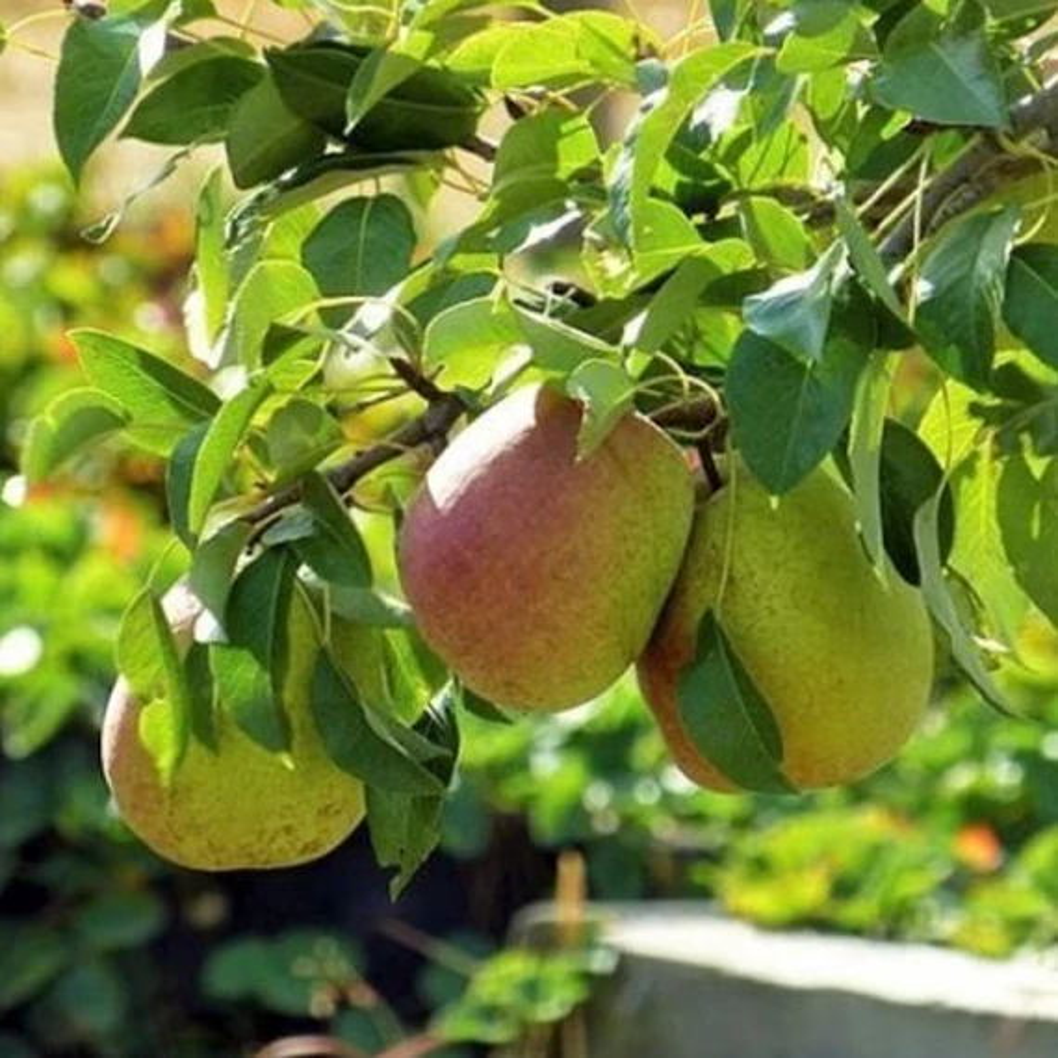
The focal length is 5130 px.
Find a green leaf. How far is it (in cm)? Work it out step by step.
Position in the image: (949, 606)
Edge pixels: (917, 511), (1008, 715)
Span in pixels = sqrt((1008 - 917)^2 + (715 - 511)^2) = 223 px
Actual span: about 5.7 cm
Distance from the camera = focal length * actual span / span in pixels = 5130 * 5.7 / 223 = 131.1 cm
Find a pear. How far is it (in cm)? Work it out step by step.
Position in the image: (795, 630)
Edge pixels: (721, 489), (865, 774)
Span in pixels = sqrt((865 - 721)^2 + (774 - 489)^2) = 319 px
Actual span: about 8.4 cm
Distance from the camera = focal length * actual span / span in pixels = 5130 * 8.4 / 319 = 135.1 cm
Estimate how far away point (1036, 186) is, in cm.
135.4
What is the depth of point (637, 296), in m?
1.336
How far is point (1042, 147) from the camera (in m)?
1.329
